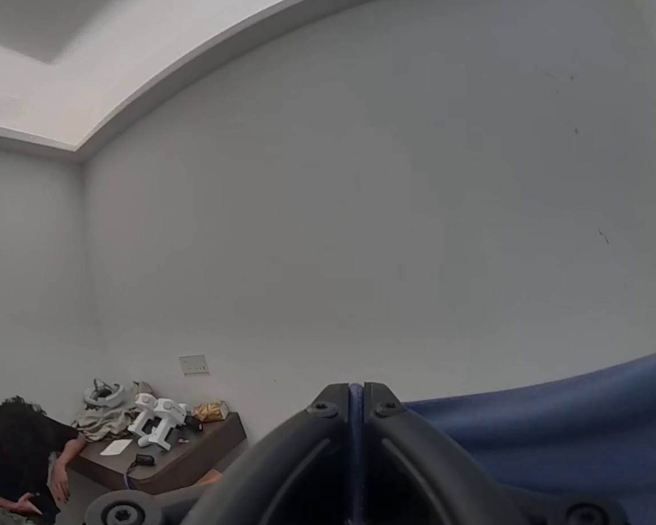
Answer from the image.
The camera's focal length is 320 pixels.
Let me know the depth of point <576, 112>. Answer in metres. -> roughly 0.858 meters
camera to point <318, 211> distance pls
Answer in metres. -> roughly 1.200 meters
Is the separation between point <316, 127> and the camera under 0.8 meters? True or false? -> false
